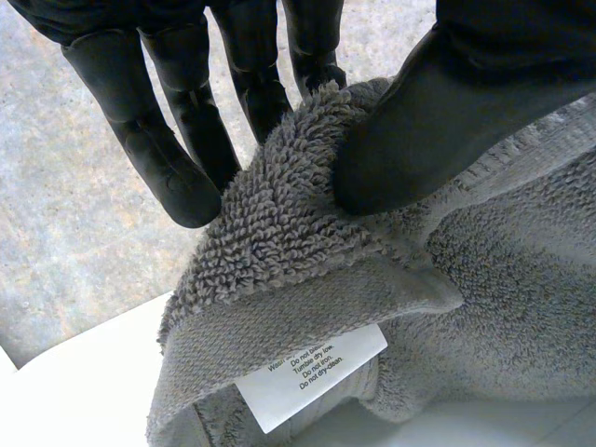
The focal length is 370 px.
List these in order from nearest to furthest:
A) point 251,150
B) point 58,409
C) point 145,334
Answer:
point 58,409, point 145,334, point 251,150

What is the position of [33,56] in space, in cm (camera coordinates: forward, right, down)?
(53.5, -39.2, -25.2)

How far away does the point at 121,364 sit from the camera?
454mm

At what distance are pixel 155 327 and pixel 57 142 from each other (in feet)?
1.070

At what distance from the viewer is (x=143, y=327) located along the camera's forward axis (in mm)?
543

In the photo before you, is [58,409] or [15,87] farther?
[15,87]

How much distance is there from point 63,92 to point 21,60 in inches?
2.53

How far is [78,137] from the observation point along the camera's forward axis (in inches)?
22.50

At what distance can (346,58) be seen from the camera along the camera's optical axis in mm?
688

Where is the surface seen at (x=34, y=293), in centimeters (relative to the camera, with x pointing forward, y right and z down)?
(59.0, -43.0, 11.0)

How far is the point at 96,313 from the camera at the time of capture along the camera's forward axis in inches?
24.60

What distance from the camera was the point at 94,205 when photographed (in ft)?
1.952

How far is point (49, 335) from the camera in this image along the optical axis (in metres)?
0.608

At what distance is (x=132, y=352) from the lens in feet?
1.565

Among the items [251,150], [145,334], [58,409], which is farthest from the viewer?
[251,150]

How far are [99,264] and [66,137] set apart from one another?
0.211 metres

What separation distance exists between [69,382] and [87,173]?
313 millimetres

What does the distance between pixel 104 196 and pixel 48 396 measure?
0.984 ft

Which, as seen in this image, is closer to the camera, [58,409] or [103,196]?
[58,409]

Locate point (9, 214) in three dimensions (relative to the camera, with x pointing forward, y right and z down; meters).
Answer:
(0.559, -0.446, -0.018)

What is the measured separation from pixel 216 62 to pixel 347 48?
0.248 metres

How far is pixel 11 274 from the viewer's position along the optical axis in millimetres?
574

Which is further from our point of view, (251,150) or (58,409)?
(251,150)
